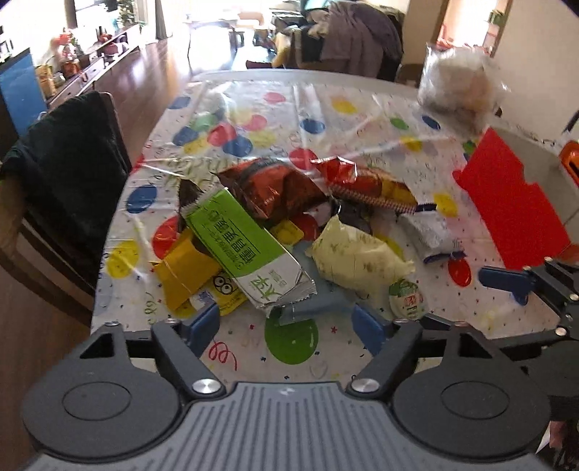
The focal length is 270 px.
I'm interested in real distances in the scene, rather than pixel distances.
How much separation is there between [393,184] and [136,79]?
3.189m

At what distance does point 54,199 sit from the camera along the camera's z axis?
0.352 m

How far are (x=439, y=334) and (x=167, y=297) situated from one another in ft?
0.655

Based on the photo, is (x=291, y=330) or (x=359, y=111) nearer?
(x=291, y=330)

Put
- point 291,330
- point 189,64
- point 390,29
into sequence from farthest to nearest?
point 189,64 → point 390,29 → point 291,330

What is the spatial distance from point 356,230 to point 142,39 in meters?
4.533

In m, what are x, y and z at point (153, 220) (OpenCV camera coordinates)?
(-0.141, -0.022, 0.264)

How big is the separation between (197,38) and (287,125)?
11.628 ft

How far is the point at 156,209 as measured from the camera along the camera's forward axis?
0.896 ft

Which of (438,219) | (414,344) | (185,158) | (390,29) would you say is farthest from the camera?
(390,29)

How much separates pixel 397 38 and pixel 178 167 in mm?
2002

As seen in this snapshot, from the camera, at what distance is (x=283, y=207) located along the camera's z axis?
0.806 ft

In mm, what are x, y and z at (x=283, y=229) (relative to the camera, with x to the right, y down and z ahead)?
(-3, -11, 258)

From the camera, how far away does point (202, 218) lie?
220 mm

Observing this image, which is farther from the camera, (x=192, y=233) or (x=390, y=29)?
(x=390, y=29)

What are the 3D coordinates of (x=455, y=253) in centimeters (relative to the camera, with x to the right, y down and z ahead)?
(18.9, 1.3, 26.3)

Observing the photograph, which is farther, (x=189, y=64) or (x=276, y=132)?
(x=189, y=64)

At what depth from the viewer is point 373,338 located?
11.3cm

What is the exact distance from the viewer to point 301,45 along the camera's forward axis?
1.520 meters

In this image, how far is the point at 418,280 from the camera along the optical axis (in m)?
0.252

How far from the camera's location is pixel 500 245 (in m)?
0.284

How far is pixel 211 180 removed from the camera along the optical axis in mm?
302

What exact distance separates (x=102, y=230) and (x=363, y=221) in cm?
52.8
